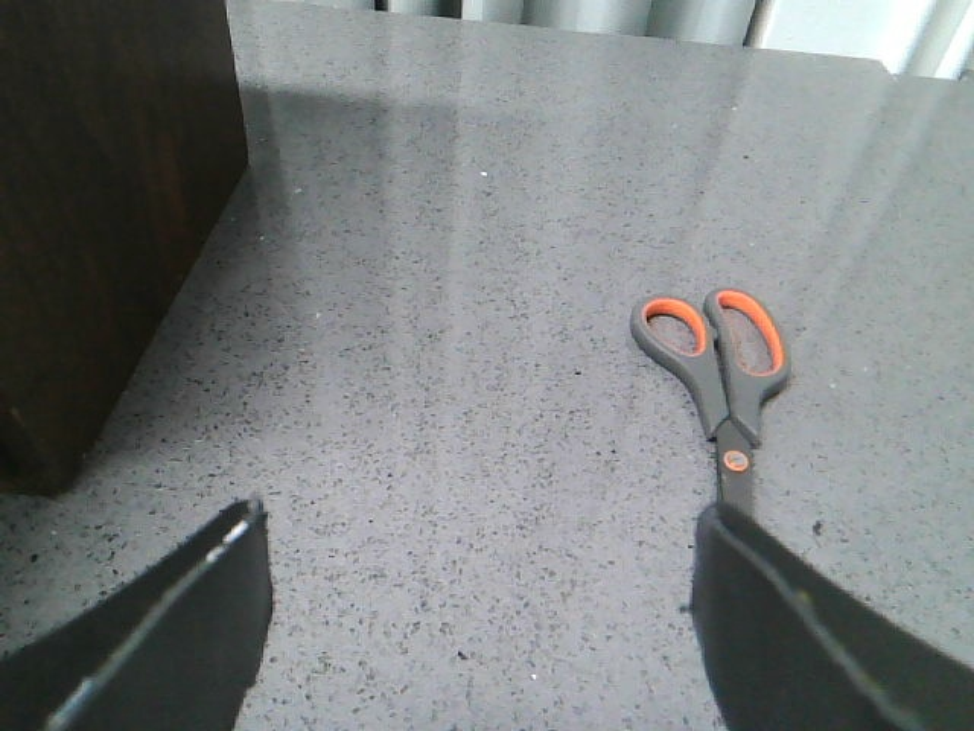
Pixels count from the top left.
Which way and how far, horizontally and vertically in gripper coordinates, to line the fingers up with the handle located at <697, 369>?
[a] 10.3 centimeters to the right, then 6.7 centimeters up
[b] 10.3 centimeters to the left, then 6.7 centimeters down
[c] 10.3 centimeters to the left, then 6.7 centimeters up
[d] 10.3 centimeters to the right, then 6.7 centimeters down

d

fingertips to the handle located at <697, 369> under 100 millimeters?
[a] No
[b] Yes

a

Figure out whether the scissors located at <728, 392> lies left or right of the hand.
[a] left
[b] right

b

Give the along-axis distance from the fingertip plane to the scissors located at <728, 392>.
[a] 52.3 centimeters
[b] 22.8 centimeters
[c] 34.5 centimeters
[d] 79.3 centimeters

b

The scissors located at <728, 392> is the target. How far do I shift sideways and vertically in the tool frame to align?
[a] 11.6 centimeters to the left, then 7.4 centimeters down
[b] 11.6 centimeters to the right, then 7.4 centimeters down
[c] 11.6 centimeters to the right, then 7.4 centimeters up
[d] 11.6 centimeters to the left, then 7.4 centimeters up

b

